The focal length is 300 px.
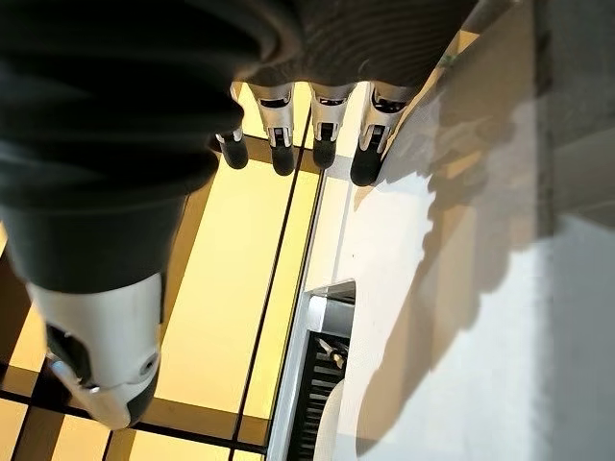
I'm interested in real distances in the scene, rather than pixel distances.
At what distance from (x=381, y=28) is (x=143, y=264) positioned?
73 millimetres

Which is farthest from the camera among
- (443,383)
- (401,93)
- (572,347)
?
(401,93)

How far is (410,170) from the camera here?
10.4 centimetres

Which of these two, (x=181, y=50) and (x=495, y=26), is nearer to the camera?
(x=181, y=50)

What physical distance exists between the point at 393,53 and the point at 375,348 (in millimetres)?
83

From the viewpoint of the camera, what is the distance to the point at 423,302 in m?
0.080

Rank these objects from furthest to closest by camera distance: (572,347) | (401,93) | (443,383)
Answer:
1. (401,93)
2. (443,383)
3. (572,347)

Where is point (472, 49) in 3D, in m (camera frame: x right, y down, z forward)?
(0.051, -0.055, 0.086)

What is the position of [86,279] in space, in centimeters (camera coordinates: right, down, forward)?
(-4.0, 0.7, 6.0)

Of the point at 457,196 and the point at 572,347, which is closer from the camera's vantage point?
the point at 572,347

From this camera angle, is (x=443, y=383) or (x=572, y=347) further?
(x=443, y=383)

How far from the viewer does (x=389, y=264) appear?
10.1 cm

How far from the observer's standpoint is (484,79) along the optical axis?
0.253 feet

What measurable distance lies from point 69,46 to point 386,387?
0.099 meters

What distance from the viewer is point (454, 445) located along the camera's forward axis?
0.061 meters

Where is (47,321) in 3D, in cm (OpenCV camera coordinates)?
(-5.3, 1.6, 6.6)

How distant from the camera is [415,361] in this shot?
0.077 m

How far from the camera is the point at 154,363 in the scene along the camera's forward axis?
0.279ft

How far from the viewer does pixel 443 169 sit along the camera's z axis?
85mm

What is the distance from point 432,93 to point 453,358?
0.272 ft

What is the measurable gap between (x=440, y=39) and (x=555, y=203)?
0.156 feet

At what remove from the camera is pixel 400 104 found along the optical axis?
106 mm

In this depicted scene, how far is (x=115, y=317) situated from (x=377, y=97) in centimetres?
10.0
